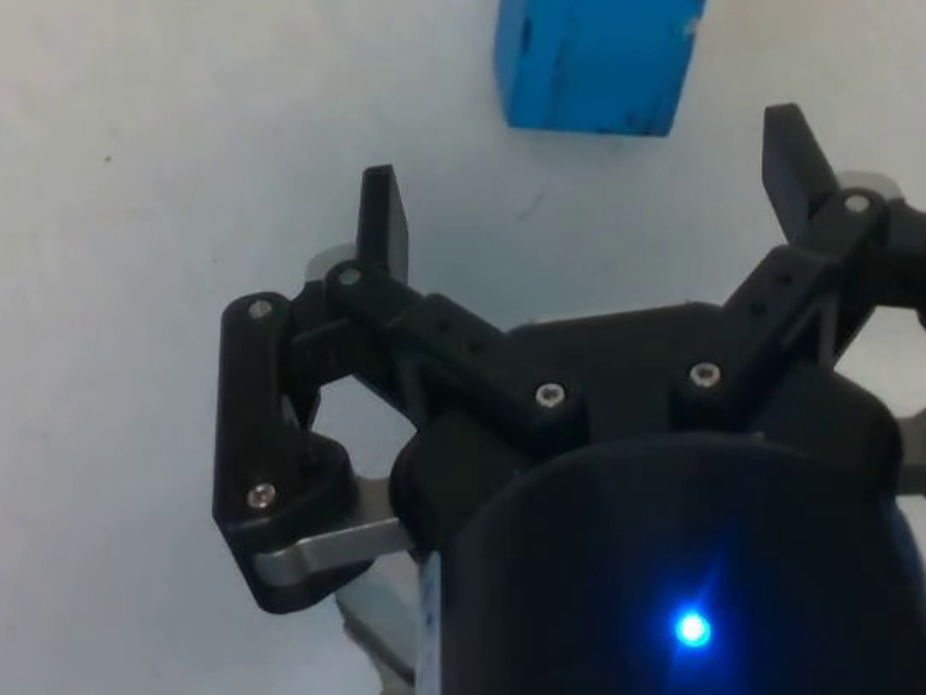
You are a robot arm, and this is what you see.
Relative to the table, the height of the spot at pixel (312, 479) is 0.218 meters.
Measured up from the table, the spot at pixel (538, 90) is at 0.049 meters.
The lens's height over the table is 0.320 meters.
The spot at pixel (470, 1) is 0.000 meters above the table.
